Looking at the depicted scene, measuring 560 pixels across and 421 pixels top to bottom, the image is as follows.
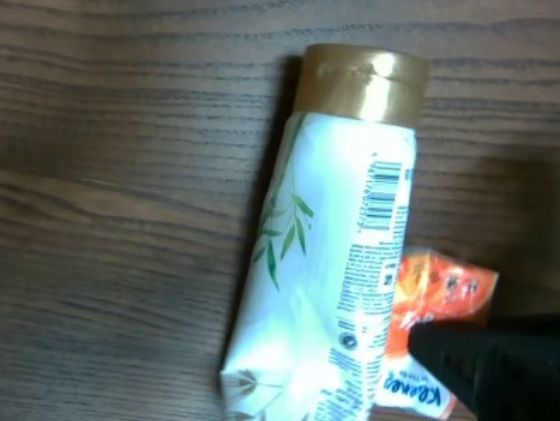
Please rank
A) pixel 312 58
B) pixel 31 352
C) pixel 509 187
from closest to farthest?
pixel 312 58
pixel 31 352
pixel 509 187

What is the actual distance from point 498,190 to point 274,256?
0.122 meters

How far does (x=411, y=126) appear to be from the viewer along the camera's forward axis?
17.9cm

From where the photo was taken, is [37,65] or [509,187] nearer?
[37,65]

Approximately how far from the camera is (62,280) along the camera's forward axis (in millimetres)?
199

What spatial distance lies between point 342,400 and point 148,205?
11.7 cm

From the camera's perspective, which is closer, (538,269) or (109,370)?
(109,370)

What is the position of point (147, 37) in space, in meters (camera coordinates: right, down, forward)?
(-0.056, -0.073, 0.187)

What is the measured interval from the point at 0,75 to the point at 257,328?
0.497 feet

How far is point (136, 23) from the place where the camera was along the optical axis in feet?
0.608

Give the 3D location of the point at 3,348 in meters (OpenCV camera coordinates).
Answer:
(-0.128, 0.064, 0.199)

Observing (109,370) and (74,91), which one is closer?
(74,91)

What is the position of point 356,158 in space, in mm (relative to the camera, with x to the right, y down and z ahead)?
(27, -19, 171)

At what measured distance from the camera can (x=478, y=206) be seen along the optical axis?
0.236m

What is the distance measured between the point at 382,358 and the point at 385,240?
0.173ft

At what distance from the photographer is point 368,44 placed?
0.684 ft

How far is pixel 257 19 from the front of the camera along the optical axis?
19.6cm

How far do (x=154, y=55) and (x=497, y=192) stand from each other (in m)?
0.175

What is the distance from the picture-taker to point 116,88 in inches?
7.42

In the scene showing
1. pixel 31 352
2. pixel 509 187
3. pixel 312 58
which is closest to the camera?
pixel 312 58

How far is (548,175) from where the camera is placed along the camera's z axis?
0.790ft

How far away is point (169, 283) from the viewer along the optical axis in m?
0.210

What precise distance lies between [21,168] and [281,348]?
135 millimetres
